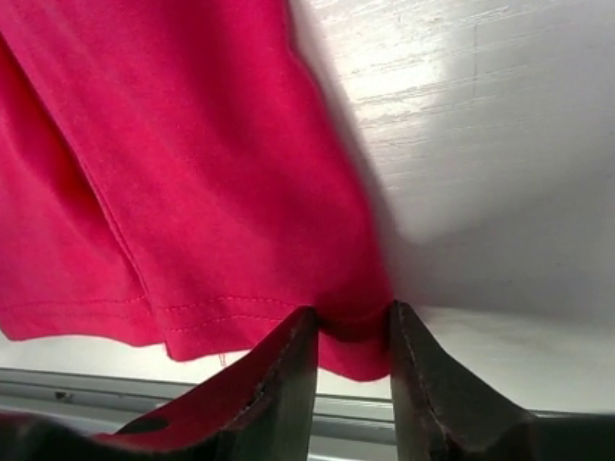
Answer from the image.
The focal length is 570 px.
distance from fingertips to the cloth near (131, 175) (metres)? 0.072 metres
